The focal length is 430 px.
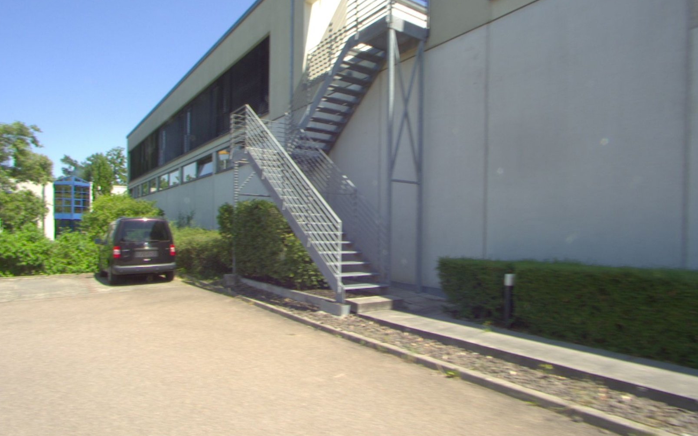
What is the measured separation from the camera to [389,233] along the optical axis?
25.7 ft

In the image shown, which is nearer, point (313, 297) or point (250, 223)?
point (313, 297)

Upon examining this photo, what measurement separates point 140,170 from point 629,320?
119ft

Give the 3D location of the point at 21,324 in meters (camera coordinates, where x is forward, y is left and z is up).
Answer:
(6.82, 5.38, -1.69)

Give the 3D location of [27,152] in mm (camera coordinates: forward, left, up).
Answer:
(16789, 12787, 2490)

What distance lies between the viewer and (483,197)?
764cm

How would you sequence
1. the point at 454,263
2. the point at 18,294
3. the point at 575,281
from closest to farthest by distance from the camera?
the point at 575,281 → the point at 454,263 → the point at 18,294

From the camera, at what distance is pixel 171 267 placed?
39.6 ft

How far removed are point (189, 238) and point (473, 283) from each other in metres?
9.88

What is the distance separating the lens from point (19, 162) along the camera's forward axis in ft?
54.2

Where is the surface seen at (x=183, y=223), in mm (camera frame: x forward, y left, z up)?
(19669, 7710, -241)

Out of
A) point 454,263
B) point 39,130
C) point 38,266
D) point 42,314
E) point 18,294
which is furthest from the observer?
point 39,130

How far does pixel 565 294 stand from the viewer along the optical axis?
520 cm

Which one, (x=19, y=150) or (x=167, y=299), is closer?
(x=167, y=299)

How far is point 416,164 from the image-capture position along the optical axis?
28.1 ft

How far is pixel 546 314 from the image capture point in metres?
5.40

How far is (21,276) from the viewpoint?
13195 millimetres

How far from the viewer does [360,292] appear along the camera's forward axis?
27.6 feet

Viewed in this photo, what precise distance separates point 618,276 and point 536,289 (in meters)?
0.98

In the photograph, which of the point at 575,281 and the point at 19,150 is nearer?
the point at 575,281

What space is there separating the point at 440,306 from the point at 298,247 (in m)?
2.98

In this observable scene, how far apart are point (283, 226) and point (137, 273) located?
6.07 metres

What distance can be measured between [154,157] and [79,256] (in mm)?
16658
